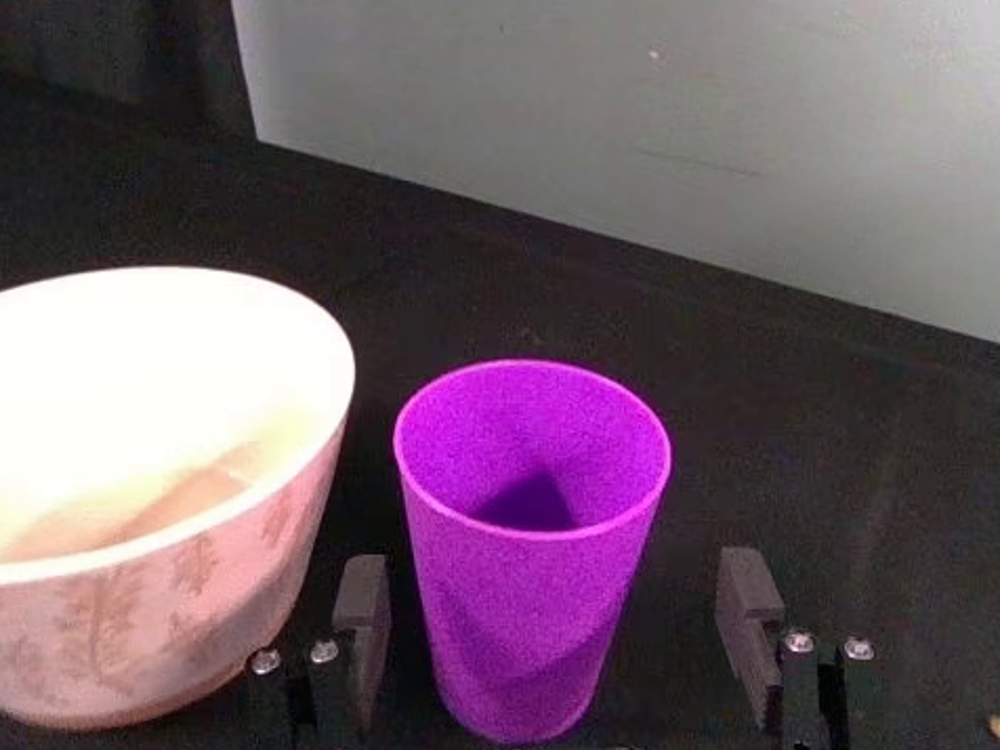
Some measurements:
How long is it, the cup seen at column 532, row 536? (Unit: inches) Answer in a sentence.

Lengthwise, the cup seen at column 532, row 536 comes in at around 3.7 inches.

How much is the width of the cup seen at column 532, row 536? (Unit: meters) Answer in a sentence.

A grasp on the cup seen at column 532, row 536 requires a jaw opening of about 0.054 meters.

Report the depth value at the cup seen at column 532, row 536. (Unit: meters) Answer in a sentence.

The estimated depth of the cup seen at column 532, row 536 from the camera is 0.163 meters.

